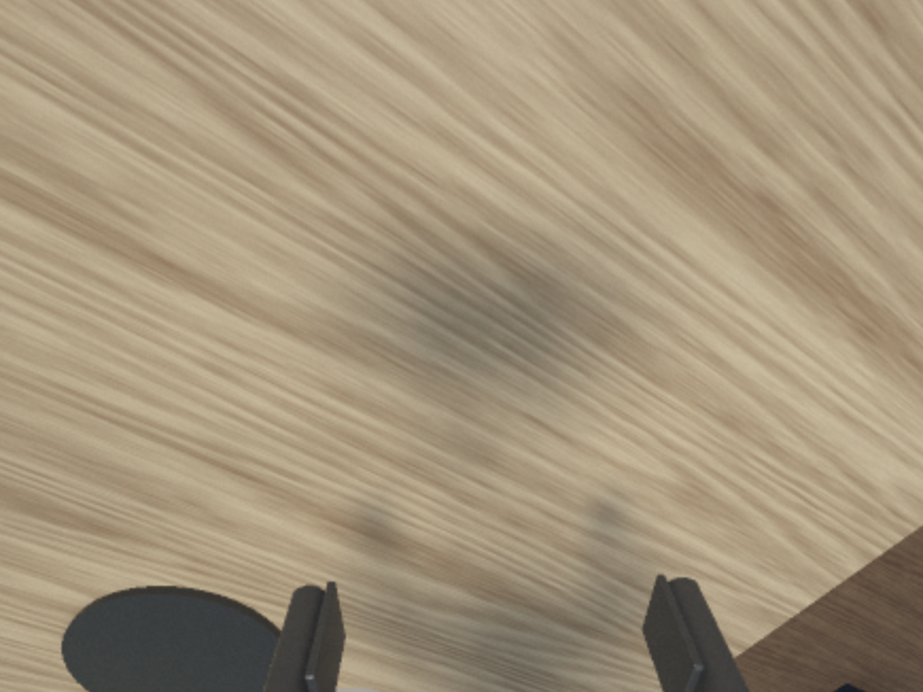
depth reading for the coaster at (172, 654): 9.1 in.
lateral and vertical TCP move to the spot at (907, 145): Right: 4.6 in, up: 3.8 in.
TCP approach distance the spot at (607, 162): 2.7 in.
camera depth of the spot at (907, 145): 5.7 in.
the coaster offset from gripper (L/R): Left: 5.3 in.
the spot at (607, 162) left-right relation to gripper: Right.
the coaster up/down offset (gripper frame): Down: 4.1 in.
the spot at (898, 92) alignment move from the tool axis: Right: 4.2 in, up: 4.3 in.
